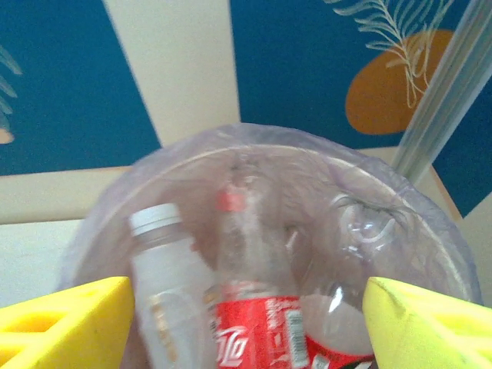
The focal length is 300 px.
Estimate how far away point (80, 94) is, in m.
0.379
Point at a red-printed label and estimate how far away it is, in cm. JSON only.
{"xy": [260, 332], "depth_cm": 19.0}
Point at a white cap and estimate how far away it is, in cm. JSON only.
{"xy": [156, 217], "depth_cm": 24.4}
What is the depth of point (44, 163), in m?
0.478
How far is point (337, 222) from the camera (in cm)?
29.7
